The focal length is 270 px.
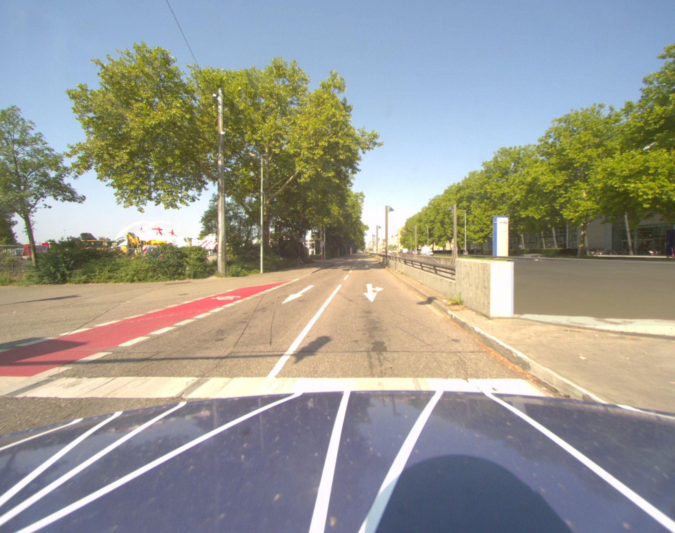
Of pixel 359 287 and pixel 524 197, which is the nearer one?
pixel 359 287

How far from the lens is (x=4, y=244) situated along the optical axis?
15394mm

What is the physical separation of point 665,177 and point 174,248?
3019cm

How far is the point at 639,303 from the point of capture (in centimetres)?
386

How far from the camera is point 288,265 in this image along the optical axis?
1021 inches

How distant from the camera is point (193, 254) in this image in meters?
16.8

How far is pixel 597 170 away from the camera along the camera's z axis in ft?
66.6

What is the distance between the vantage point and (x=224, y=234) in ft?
56.5

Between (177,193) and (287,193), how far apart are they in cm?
1004

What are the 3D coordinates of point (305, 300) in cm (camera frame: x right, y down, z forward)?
(-113, 121, 988)

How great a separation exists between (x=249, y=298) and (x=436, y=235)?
241 feet

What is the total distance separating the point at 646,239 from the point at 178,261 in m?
64.2

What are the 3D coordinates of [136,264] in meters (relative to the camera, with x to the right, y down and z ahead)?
(-10.92, -0.15, 15.31)

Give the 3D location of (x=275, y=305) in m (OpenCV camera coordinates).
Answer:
(-2.04, 1.27, 9.21)

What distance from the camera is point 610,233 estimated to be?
47.8 m

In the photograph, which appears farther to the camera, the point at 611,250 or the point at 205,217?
the point at 611,250

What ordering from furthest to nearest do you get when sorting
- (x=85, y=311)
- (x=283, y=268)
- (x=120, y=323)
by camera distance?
(x=283, y=268)
(x=85, y=311)
(x=120, y=323)

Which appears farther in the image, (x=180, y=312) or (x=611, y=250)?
(x=611, y=250)

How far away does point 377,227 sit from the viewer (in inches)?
2187

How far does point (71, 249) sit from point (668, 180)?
3571cm

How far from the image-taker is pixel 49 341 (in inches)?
236

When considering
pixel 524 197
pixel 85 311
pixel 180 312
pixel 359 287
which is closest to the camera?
pixel 180 312

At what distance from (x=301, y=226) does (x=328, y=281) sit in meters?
18.8
